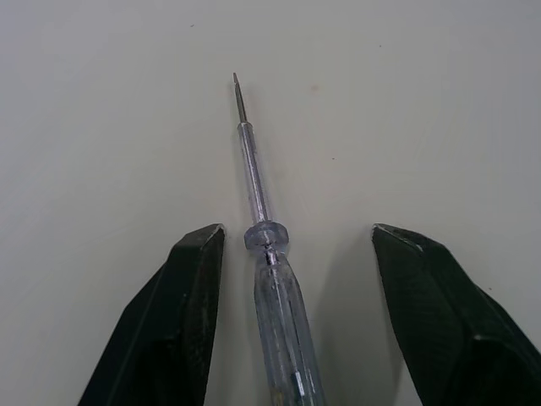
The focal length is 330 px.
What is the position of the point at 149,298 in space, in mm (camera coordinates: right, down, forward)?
(-25, 20, 68)

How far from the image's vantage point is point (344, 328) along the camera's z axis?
91mm

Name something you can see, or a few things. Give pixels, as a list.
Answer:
- clear screwdriver (273, 295)

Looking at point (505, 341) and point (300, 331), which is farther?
point (300, 331)

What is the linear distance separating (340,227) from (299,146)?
1.27 inches

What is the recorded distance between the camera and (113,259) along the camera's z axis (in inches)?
3.93

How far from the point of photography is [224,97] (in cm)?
12.6

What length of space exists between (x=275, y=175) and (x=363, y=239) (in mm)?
35

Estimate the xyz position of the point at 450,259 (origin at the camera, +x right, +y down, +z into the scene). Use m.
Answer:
(0.039, 0.012, 0.073)

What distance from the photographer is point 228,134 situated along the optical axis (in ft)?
0.39

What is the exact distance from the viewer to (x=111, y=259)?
10.0 cm

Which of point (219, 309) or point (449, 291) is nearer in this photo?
point (449, 291)

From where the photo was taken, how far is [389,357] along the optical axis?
0.286 feet

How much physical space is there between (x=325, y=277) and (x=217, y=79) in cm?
8.5

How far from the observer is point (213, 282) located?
0.09 metres

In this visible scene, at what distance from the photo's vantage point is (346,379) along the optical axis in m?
0.09

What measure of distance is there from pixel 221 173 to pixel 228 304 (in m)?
0.04

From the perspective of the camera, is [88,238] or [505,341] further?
[88,238]
